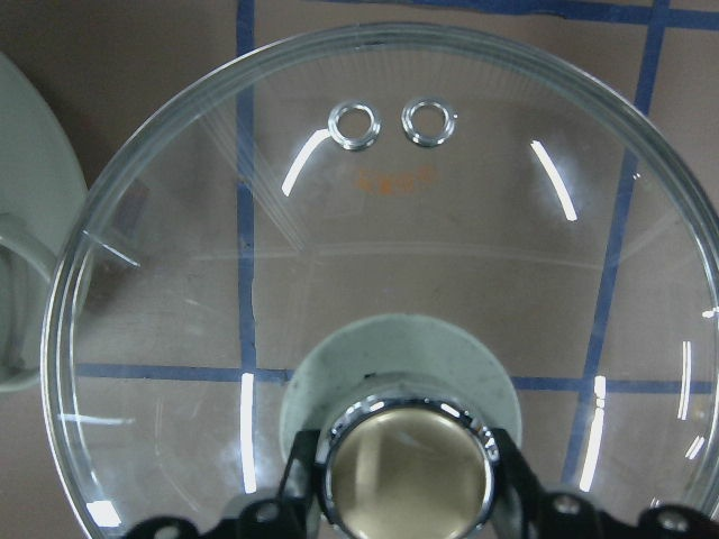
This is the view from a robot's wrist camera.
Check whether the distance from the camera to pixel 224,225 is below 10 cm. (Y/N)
N

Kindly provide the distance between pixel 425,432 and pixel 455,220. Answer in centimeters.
Roughly 21.2 cm in a straight line.

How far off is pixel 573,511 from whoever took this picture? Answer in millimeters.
It's 107 mm away.

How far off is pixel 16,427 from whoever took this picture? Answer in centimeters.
Estimated at 35.8 cm.

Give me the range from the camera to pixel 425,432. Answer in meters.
The depth is 0.130 m.

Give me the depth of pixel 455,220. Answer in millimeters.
Looks like 325 mm.

